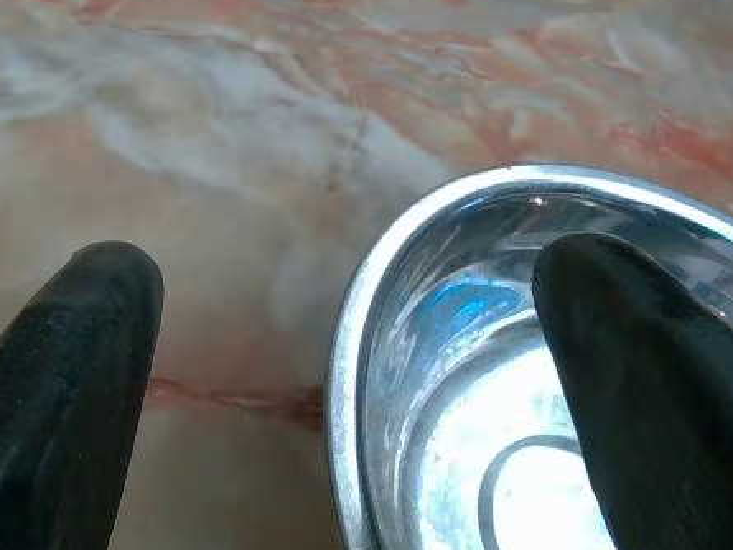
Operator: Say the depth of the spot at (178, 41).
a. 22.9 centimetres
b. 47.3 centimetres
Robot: a. 22.9 centimetres
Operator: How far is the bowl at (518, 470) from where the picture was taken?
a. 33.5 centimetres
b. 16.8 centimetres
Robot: b. 16.8 centimetres
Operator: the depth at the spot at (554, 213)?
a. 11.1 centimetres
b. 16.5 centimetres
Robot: b. 16.5 centimetres
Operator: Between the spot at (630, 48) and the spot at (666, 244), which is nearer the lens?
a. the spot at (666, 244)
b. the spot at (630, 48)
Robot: a. the spot at (666, 244)
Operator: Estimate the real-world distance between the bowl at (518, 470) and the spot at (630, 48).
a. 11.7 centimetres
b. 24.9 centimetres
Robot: b. 24.9 centimetres
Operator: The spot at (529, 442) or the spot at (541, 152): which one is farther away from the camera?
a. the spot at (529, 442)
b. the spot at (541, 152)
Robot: b. the spot at (541, 152)
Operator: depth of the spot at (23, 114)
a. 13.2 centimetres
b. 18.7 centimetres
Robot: b. 18.7 centimetres
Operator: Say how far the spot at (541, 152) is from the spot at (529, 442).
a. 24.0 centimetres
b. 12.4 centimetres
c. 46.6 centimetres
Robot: b. 12.4 centimetres
